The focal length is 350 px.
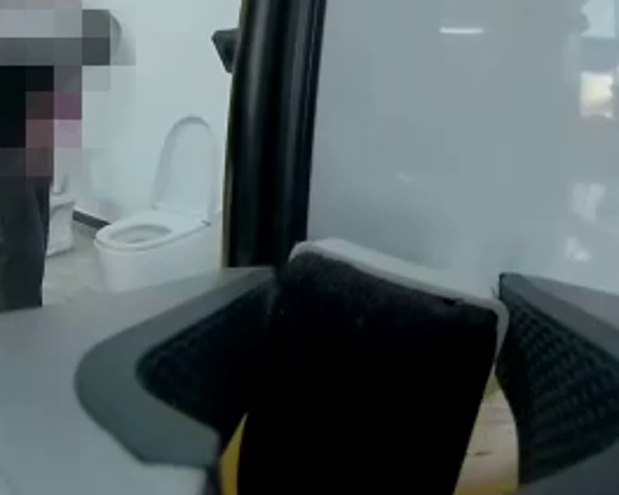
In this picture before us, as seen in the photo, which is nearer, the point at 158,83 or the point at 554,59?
the point at 554,59

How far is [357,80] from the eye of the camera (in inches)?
5.49

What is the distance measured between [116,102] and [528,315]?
3.14 m

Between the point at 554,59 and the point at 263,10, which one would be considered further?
the point at 263,10

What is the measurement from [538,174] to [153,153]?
8.971 ft

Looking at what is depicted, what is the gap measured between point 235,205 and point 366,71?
87 mm

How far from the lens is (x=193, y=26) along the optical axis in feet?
7.08

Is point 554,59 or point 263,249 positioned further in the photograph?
point 263,249

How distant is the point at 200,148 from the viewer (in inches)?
87.05

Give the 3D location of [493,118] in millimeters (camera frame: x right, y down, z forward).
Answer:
(76, -50, 127)

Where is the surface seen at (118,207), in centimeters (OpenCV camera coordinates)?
(-149.7, -22.8, 276.2)

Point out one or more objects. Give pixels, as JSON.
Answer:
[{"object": "eraser", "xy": [357, 425]}]

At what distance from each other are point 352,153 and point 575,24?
0.12 metres

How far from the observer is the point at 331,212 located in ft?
0.55

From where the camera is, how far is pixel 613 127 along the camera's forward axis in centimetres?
11.1

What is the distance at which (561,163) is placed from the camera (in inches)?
4.92

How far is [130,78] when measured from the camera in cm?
246.3

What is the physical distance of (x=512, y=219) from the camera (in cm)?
14.1
